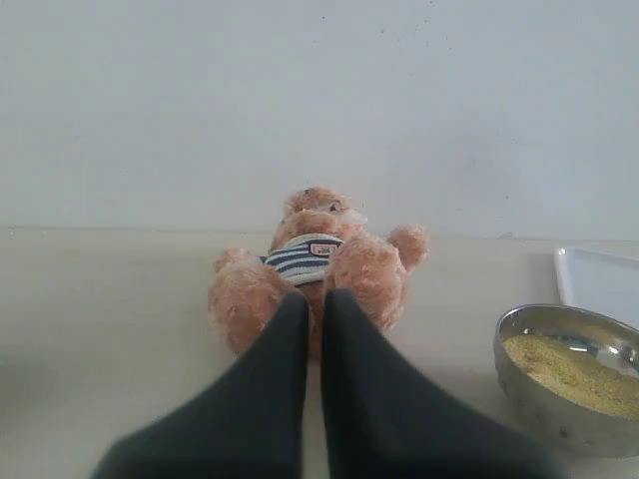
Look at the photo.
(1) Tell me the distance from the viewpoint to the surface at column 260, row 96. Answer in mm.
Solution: 615 millimetres
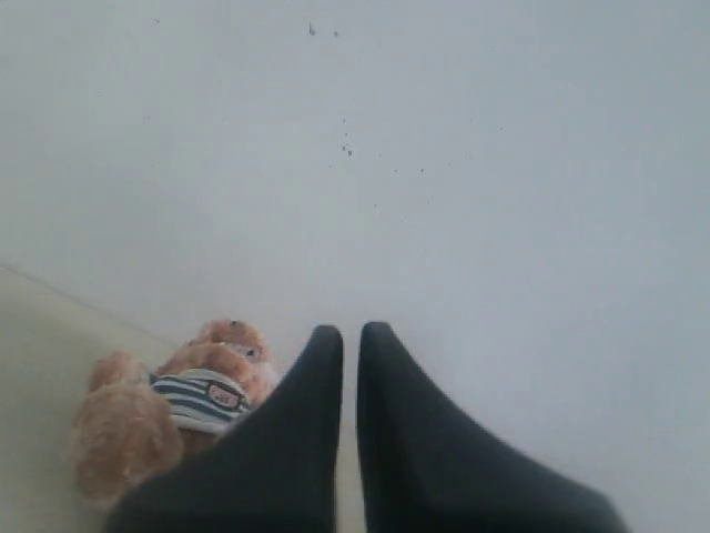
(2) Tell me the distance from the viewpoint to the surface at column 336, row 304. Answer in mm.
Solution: 687 millimetres
